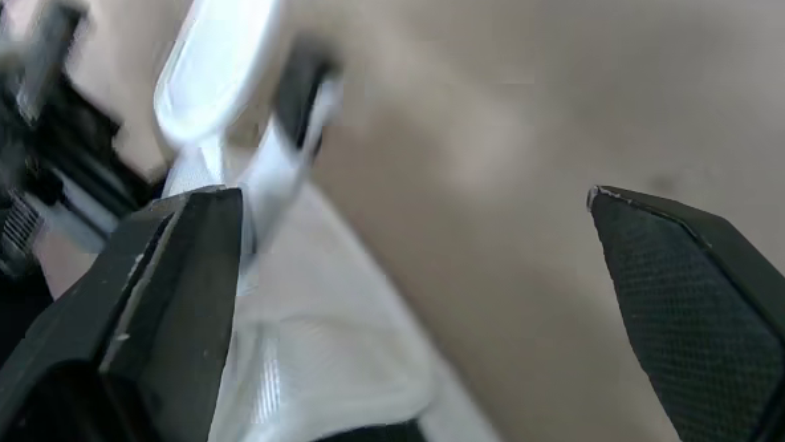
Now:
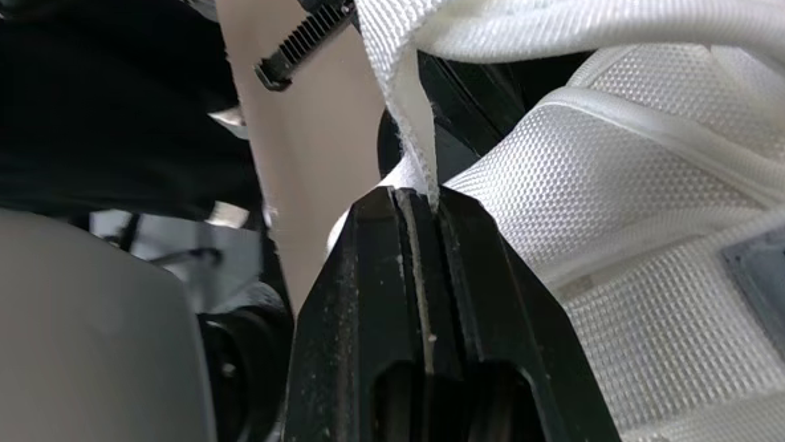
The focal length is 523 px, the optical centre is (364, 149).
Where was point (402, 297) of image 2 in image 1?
on the gripper
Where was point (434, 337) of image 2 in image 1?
on the gripper
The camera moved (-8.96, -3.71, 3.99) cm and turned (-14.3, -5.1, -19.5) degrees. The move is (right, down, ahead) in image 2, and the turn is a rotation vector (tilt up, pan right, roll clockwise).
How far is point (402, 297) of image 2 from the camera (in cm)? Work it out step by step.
Match in image 1: it moves with the camera, so can't triangulate
Estimated depth ≈ 6.2 cm
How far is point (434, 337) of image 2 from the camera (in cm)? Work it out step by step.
Match in image 1: it moves with the camera, so can't triangulate
Estimated depth ≈ 6.0 cm
